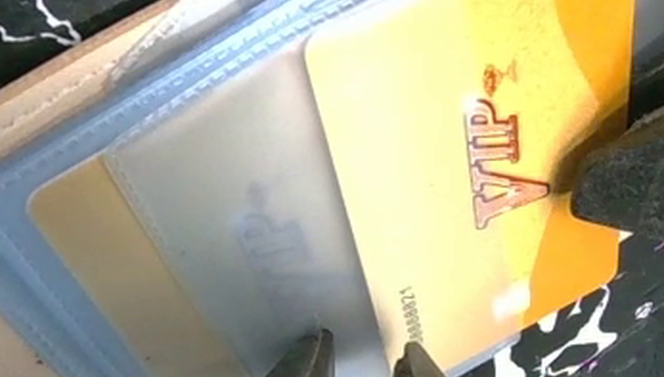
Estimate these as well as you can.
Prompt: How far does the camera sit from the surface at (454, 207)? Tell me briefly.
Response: 0.143 metres or so.

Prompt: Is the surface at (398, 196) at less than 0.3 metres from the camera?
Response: Yep

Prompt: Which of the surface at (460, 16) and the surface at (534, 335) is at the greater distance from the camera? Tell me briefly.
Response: The surface at (534, 335).

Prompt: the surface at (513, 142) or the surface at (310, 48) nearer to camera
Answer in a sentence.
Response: The closer one is the surface at (310, 48).

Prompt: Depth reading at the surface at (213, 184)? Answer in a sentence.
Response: It's 0.118 metres away.

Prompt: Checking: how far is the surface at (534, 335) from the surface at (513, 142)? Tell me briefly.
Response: Straight line: 0.079 metres.

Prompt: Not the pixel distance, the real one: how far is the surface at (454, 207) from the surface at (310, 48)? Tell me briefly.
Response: Just about 0.044 metres.

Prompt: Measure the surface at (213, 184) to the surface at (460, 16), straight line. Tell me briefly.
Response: Looks like 0.043 metres.

